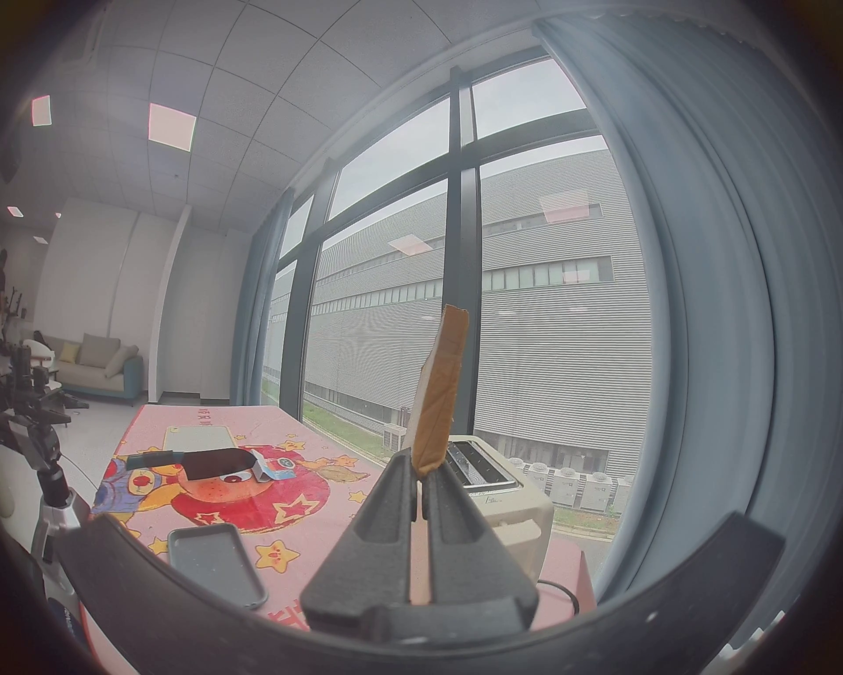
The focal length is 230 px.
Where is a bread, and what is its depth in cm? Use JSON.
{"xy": [439, 386], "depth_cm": 8.5}
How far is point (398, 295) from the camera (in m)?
1.029
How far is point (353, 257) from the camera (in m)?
1.341
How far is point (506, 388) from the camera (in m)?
0.683
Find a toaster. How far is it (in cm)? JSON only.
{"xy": [495, 493], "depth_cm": 18.0}
